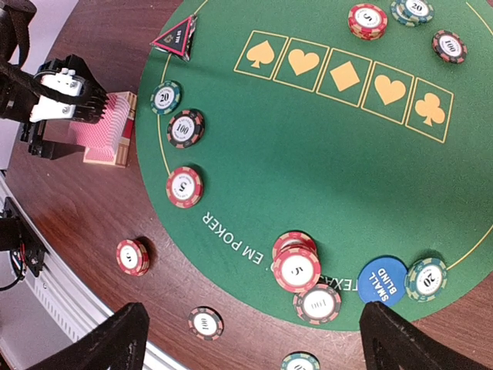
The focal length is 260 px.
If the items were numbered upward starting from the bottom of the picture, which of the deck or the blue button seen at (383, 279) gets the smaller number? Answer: the blue button
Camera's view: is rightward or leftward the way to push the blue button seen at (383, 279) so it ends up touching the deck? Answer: leftward
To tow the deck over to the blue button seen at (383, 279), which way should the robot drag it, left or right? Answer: right
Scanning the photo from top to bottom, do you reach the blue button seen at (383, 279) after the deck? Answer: yes
